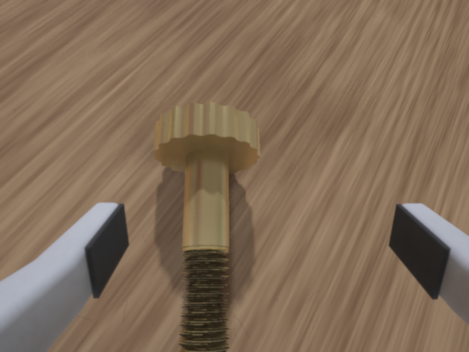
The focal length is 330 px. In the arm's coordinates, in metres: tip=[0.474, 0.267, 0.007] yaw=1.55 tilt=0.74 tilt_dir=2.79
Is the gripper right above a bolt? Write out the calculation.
Bolt: at (206, 206)
Where the gripper would land if it went straight down: (227, 242)
Offset right in the image ~ -0.010 m
Offset up in the image ~ 0.014 m
Image right, in the arm's axes = (cos(yaw), sin(yaw)) = (cos(1.55), sin(1.55)) = (0.021, 1.000)
Image up, in the arm's axes = (-sin(yaw), cos(yaw)) = (-1.000, 0.021)
Move = offset right * image right + offset up * image up = -0.010 * (0.021, 1.000) + 0.014 * (-1.000, 0.021) = (-0.014, -0.010) m
Target = tip + move = (0.474, 0.267) + (-0.014, -0.010) = (0.460, 0.257) m
Distance to move = sqrt((-0.014)**2 + (-0.010)**2) = 0.017 m
Lined up (within 0.02 m)? 0.017 < 0.02, so yes
